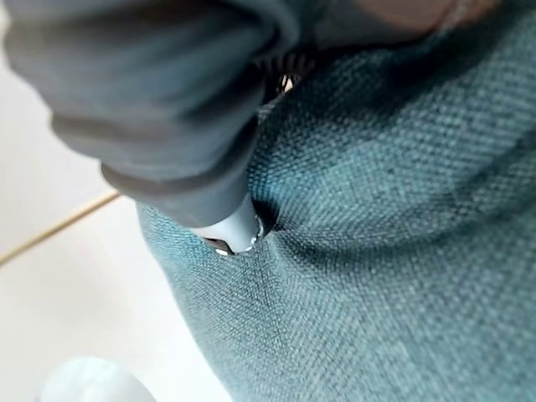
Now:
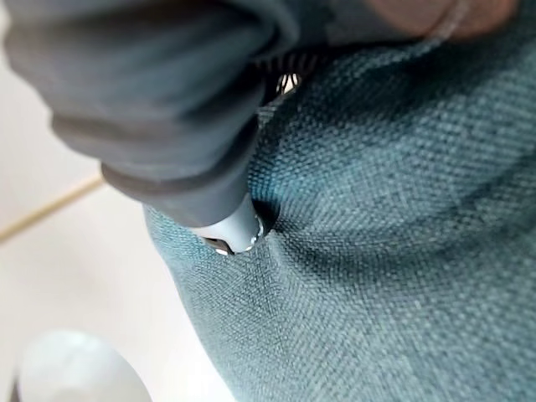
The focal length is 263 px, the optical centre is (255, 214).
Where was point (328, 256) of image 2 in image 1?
moved
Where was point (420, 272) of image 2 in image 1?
moved
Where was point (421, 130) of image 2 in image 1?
moved
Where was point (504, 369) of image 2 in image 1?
moved
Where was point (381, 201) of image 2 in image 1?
moved
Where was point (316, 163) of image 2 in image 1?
moved
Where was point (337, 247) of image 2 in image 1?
moved
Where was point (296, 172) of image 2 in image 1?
moved
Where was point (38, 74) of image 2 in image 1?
on the gripper
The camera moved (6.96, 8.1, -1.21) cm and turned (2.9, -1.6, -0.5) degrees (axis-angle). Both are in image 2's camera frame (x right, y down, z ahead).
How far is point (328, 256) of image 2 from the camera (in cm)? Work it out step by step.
Same point in image 1: it moved, so can't triangulate
Depth ≈ 8.9 cm
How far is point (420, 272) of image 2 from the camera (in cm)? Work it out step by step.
Same point in image 1: it moved, so can't triangulate
Depth ≈ 7.4 cm
